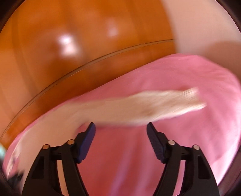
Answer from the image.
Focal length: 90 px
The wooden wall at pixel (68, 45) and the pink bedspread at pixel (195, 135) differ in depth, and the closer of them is the pink bedspread.
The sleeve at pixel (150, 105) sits 0.24 m from the camera.
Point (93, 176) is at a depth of 0.13 m.
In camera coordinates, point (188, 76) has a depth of 0.30 m.
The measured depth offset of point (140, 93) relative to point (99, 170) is 0.16 m.
